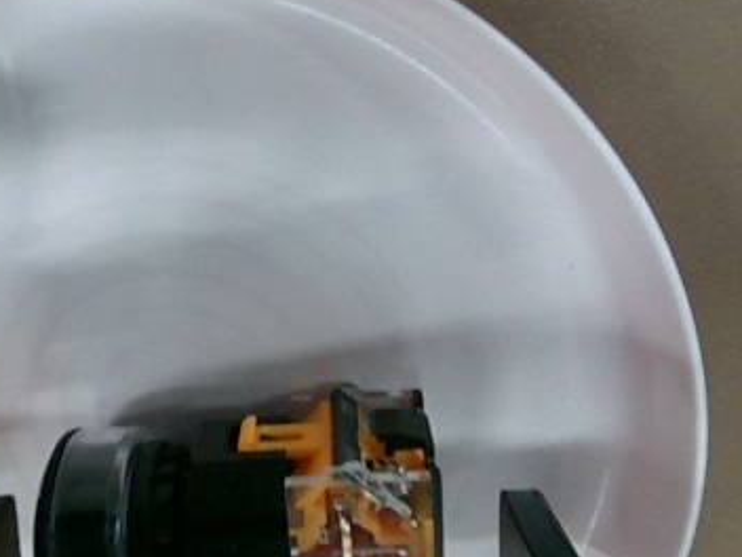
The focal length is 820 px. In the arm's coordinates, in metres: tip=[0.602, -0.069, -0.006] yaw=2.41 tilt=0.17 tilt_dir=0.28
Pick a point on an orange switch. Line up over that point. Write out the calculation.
Orange switch: at (247, 524)
Spot straight below the gripper: (258, 507)
Gap right in the picture ≈ 0.003 m
Gap up in the picture ≈ 0.016 m, ignoring height (the point only appears below the landing spot because of the viewpoint)
Picture right, in the arm's axes = (cos(yaw), sin(yaw)) = (cos(2.41), sin(2.41)) = (-0.744, 0.668)
Picture up, in the arm's axes = (-sin(yaw), cos(yaw)) = (-0.668, -0.744)
Move = gap right × picture right + gap up × picture up = 0.003 × (-0.744, 0.668) + 0.016 × (-0.668, -0.744) = (-0.013, -0.010) m
Target = tip + move = (0.602, -0.069) + (-0.013, -0.010) = (0.589, -0.079) m
Length of the move = √((-0.013)² + (-0.010)²) = 0.016 m
Lined up to begin with (within 0.02 m)? 0.016 < 0.02, so yes
